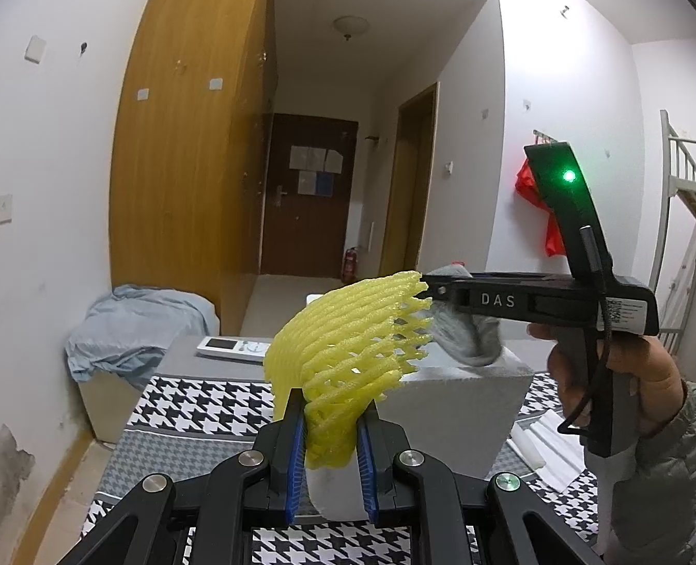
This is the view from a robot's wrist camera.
Question: Please tell me the depth of the spot at pixel (391,138) as seen from the camera.
(A) 155 centimetres (B) 293 centimetres
Answer: (B) 293 centimetres

Question: Can you tell how far the spot at pixel (234,162) is from the camera?
(A) 146 centimetres (B) 238 centimetres (C) 386 centimetres
Answer: (A) 146 centimetres

Question: What's the camera depth reading for the spot at pixel (154,313)?
(A) 113 centimetres (B) 60 centimetres (C) 214 centimetres (D) 402 centimetres
Answer: (A) 113 centimetres

Question: Could you tell me how far apart the spot at pixel (154,313) and the spot at pixel (295,164) really are?
(A) 301 centimetres (B) 558 centimetres
Answer: (A) 301 centimetres

Question: Am I right that the spot at pixel (469,197) is closer to the camera than the spot at pixel (295,164), or not?
(A) No (B) Yes
Answer: (B) Yes

Question: Taking depth into account, what's the distance between the spot at pixel (469,197) and the spot at pixel (295,413)?
(A) 181 centimetres (B) 106 centimetres (C) 308 centimetres (D) 523 centimetres
Answer: (A) 181 centimetres

